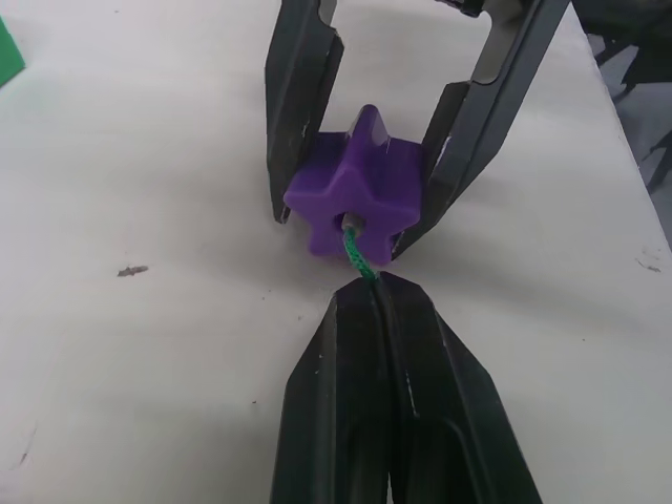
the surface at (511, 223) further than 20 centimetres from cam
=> no
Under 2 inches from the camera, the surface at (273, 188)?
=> no
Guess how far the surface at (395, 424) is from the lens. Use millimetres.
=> 60 millimetres
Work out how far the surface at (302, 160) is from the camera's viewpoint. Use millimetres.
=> 102 millimetres
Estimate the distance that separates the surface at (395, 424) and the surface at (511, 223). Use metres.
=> 0.094 metres
